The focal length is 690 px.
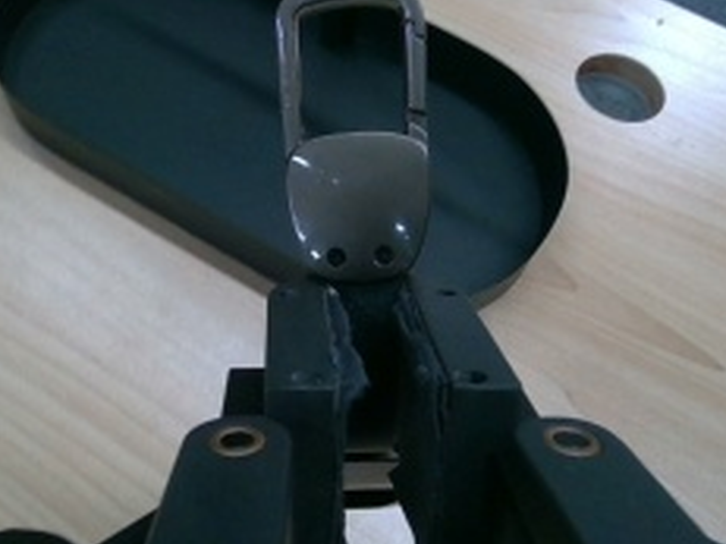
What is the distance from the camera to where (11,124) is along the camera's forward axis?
326 millimetres

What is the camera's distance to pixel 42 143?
12.56 inches

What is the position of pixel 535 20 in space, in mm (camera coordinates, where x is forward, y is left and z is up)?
(412, -99, 146)

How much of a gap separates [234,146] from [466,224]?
0.120 meters

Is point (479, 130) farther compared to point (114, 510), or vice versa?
point (479, 130)

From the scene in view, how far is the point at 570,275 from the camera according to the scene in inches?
13.00

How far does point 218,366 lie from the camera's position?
283 millimetres

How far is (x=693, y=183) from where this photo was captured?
0.368 meters

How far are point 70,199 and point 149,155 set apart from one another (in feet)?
0.142

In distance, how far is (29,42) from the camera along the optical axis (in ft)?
1.146

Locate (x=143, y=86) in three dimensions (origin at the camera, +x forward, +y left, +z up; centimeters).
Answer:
(34.7, 11.4, 9.6)

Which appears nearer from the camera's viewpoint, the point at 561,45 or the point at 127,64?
the point at 127,64

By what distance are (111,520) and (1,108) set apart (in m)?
0.212

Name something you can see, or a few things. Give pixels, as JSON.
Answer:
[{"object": "dark oval tray", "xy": [114, 152]}, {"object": "metal key clip", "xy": [353, 127]}]

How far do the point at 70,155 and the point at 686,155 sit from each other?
31.4 cm

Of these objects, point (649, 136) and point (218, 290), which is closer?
point (218, 290)

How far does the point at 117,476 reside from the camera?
0.257 m

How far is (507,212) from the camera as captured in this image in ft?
1.113
